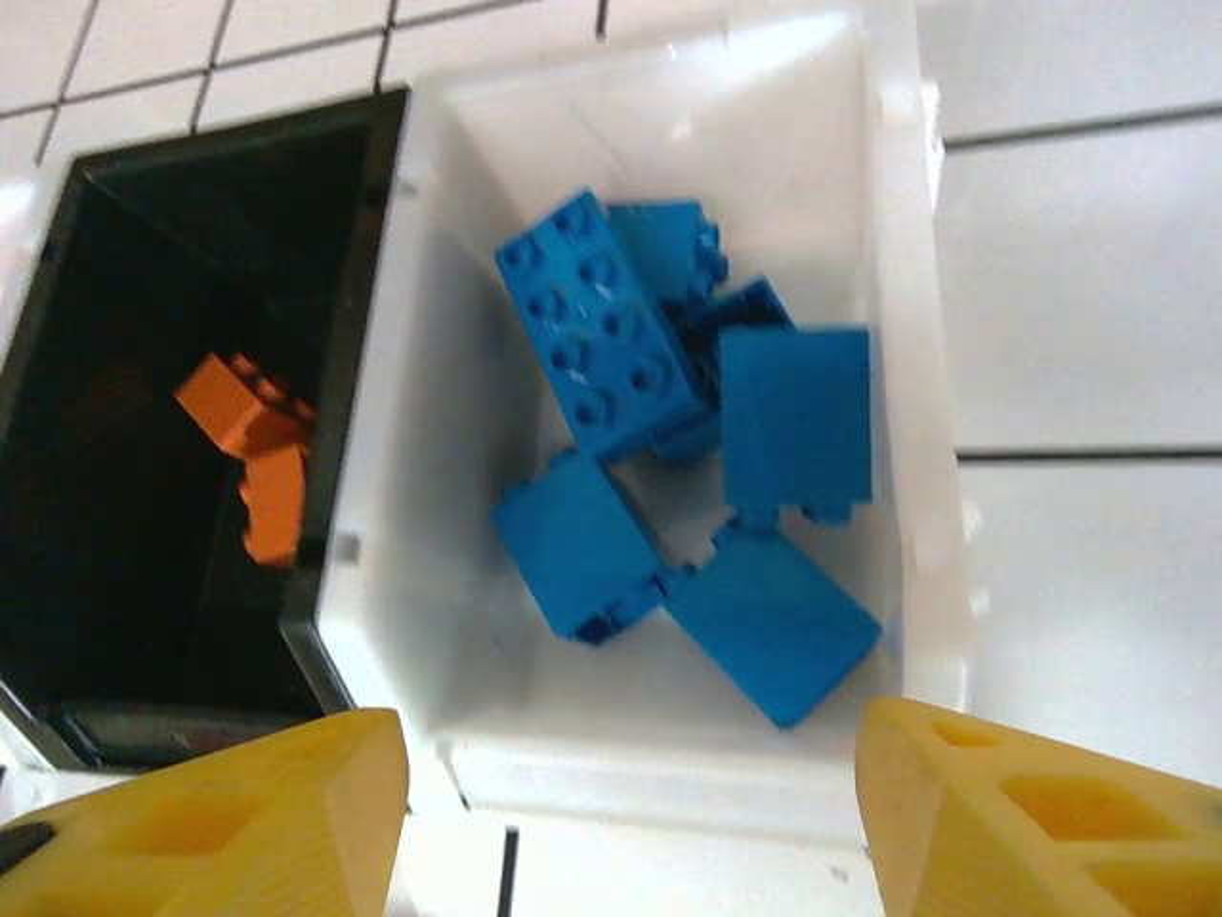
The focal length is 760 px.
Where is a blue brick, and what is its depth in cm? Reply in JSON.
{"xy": [760, 610], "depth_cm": 17.1}
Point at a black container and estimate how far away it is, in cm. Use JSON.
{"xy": [222, 243], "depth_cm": 25.1}
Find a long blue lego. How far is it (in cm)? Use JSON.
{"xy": [795, 386], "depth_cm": 16.2}
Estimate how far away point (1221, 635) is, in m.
0.171
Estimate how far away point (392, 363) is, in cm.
16.7
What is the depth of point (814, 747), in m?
0.154
